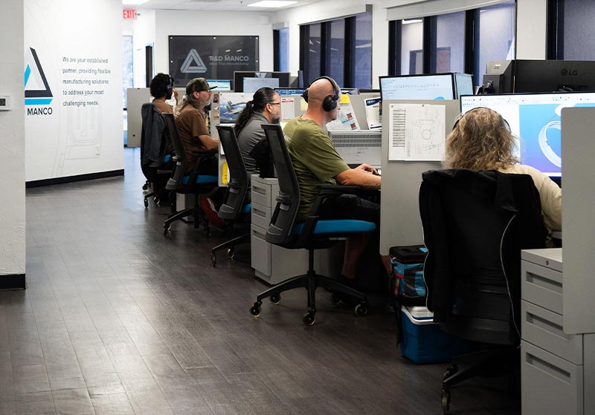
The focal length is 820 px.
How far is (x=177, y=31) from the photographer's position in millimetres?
16594

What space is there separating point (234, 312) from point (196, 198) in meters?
2.72

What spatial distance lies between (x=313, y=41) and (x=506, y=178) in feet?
42.0

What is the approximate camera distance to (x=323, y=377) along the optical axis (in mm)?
3412

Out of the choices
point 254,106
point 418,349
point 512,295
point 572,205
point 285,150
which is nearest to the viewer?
point 572,205

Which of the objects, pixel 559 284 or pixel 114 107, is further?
pixel 114 107

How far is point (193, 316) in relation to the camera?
4.39 meters

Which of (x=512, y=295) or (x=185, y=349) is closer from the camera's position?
(x=512, y=295)

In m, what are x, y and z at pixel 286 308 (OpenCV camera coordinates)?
(-0.06, 0.56, 4.56)

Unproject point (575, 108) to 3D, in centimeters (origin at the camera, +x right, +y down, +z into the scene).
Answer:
(79, -28, 232)

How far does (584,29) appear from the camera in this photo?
871cm

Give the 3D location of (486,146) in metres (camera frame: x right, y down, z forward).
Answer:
(0.70, -0.23, 3.04)

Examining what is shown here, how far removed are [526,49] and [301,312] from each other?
589 centimetres

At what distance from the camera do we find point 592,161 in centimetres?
231

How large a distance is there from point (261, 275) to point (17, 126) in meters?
1.75

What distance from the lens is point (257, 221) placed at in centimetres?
522

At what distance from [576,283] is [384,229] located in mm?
1692

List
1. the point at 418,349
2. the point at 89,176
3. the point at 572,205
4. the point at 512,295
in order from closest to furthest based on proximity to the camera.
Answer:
the point at 572,205
the point at 512,295
the point at 418,349
the point at 89,176

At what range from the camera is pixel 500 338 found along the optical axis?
2.86 meters

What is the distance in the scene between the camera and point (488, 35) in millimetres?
10508

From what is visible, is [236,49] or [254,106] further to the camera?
[236,49]

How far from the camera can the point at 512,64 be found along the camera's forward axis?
15.5 feet

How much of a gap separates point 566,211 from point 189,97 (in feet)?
16.9
